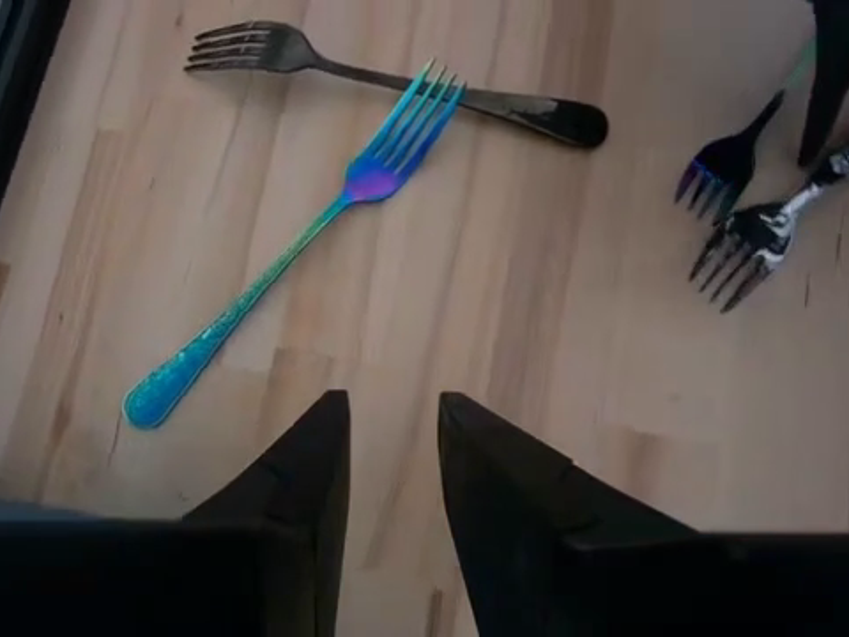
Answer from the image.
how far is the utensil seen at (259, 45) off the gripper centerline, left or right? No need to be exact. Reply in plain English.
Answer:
Taken left-right from the claw, the utensil seen at (259, 45) is located 2 inches left.
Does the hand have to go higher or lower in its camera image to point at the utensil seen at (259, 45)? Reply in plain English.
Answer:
To point straight at the utensil seen at (259, 45), the robot's hand shifts in its camera picture up.
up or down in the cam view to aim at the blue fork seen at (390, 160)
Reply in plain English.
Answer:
In the gripper's camera frame, the direction toward the blue fork seen at (390, 160) is up.
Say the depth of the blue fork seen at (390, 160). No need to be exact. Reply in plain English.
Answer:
From the viewpoint of this photo, the blue fork seen at (390, 160) is 10 inches away.
